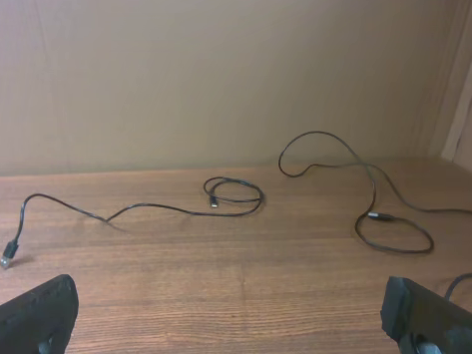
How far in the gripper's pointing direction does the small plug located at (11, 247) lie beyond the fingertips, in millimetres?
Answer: 236 mm
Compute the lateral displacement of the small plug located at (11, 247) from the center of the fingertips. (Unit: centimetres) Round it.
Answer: left 27 cm
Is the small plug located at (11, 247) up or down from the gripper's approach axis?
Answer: down
